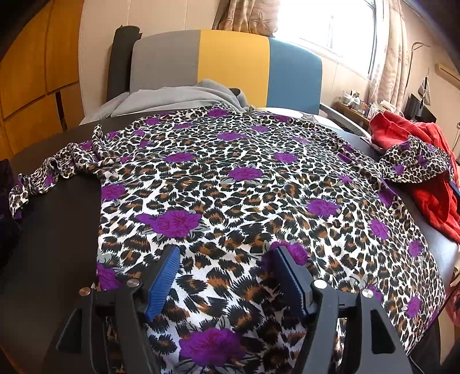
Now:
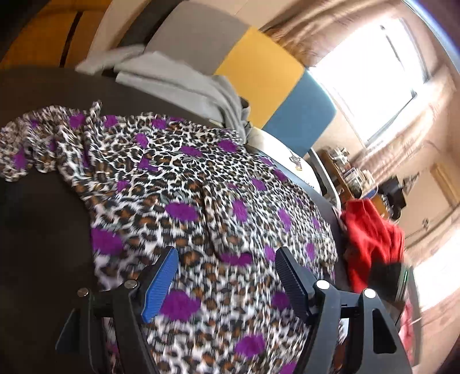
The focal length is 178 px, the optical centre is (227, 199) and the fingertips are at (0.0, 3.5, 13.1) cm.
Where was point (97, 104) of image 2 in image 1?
[97, 126]
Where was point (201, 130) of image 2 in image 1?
[189, 111]
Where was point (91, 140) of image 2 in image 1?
[99, 145]
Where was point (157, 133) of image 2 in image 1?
[152, 127]
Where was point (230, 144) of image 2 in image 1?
[220, 111]
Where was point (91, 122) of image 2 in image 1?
[96, 137]
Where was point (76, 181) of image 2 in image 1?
[88, 164]
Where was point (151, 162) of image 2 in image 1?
[149, 141]
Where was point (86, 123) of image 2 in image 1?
[93, 139]
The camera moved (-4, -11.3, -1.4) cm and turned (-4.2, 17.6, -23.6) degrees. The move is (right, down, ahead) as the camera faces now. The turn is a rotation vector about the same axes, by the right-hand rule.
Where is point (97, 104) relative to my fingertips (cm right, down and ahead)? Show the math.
Match in image 1: (97, 126)
Lens distortion: too large to triangulate
Depth by eye ≈ 16.7 cm
Right of the camera ≈ -17.8 cm
Down from the camera ≈ -12.9 cm
From the fingertips = (right, down, depth) - fingertips = (-17.8, -12.9, 16.7) - (0.0, 3.5, 13.1) = (-17.8, -16.4, 3.6) cm
If I closed now, would that point be between the fingertips? no
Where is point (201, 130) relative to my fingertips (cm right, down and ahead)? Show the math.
Match in image 1: (189, 111)
Lens distortion: too large to triangulate
Depth by eye ≈ 29.8 cm
Right of the camera ≈ -4.6 cm
Down from the camera ≈ -12.3 cm
From the fingertips = (right, down, depth) - fingertips = (-4.6, -12.3, 29.8) - (0.0, 3.5, 13.1) = (-4.6, -15.8, 16.7) cm
If I closed now, would that point be between the fingertips? no
